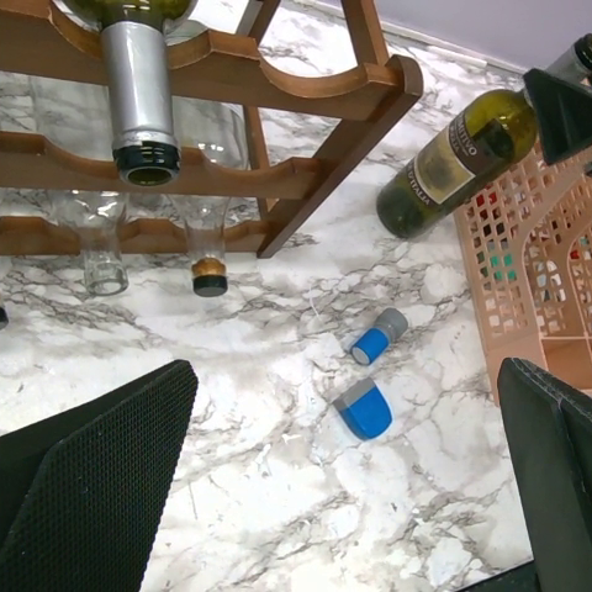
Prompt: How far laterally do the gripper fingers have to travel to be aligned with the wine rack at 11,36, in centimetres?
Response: left 14.9 cm

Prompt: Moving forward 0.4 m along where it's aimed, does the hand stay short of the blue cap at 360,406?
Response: no

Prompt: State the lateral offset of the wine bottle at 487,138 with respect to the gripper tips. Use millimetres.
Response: right 119 mm

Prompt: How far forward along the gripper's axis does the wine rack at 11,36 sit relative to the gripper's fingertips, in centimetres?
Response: 15.7 cm

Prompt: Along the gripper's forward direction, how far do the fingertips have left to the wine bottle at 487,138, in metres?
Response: 0.355 m

